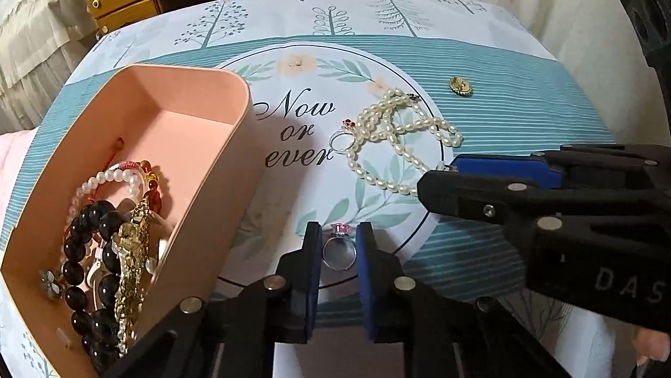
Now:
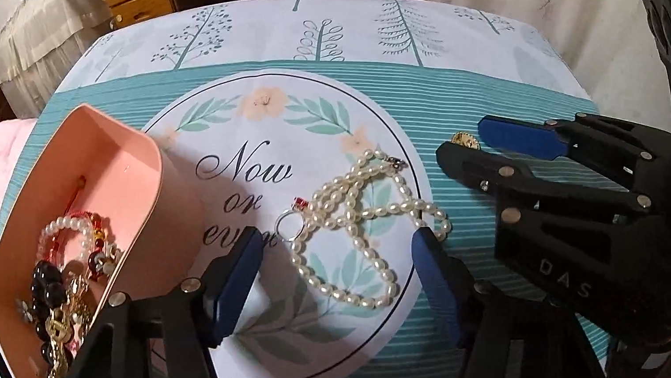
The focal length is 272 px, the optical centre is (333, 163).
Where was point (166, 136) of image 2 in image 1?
hidden
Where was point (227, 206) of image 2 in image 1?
[284, 136]
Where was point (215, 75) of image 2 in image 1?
[245, 49]
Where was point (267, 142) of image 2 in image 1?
[309, 89]
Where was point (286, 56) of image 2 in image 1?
[306, 32]
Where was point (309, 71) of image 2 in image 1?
[329, 42]
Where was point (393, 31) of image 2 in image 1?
[388, 13]
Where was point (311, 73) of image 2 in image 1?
[331, 43]
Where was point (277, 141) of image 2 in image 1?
[316, 88]
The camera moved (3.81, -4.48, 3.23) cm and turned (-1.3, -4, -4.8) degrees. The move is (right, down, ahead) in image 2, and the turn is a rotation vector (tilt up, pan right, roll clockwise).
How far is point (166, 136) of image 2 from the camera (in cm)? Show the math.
In image 1: hidden, so can't triangulate
Depth by eye ≈ 15.9 cm
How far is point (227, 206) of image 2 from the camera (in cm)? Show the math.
In image 1: (284, 136)
Lens distortion: too large to triangulate
Depth by eye ≈ 13.3 cm
